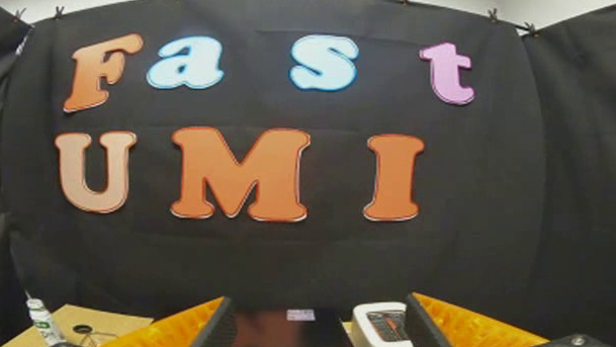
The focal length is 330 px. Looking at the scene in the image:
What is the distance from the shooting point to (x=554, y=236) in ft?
2.732

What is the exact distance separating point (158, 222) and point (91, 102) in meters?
0.457

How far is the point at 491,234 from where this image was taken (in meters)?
0.857

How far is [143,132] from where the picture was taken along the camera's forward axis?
2.660ft

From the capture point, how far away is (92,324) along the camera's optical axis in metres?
0.692

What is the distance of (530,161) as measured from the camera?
2.896ft

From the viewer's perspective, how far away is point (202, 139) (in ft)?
2.668

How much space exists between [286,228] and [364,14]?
739 mm

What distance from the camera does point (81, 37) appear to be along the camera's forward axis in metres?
0.806

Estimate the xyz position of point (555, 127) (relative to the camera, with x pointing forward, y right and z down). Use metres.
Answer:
(0.865, 0.818, -0.186)

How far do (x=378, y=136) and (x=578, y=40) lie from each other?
0.841m

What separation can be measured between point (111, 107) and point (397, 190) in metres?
0.838

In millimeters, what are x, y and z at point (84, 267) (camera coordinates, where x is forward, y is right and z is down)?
(789, -675, 312)

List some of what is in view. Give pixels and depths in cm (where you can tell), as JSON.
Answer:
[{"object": "white pop-up toaster", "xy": [385, 341], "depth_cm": 51.7}, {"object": "small bottle", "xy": [42, 321]}]

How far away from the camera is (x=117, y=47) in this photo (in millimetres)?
814
